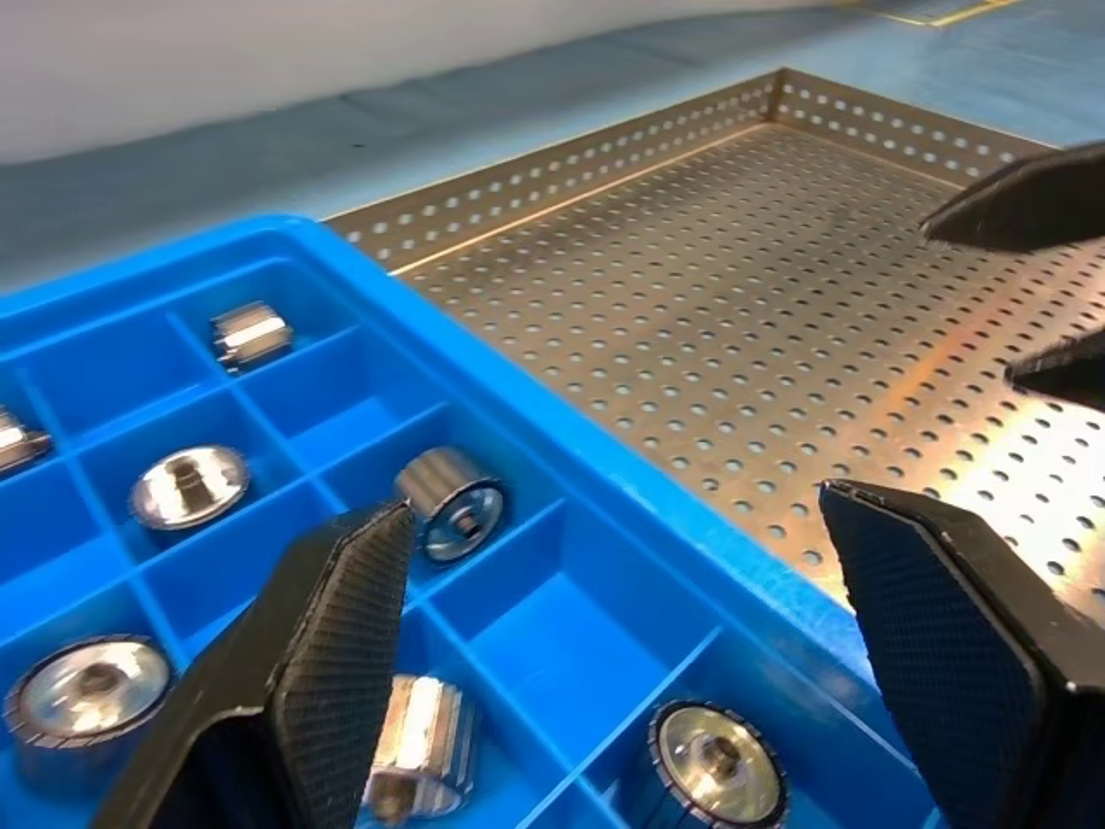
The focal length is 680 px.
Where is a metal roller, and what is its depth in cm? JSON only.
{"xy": [458, 501], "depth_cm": 20.4}
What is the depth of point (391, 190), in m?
0.431
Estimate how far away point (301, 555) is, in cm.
8.0
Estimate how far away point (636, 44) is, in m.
0.676
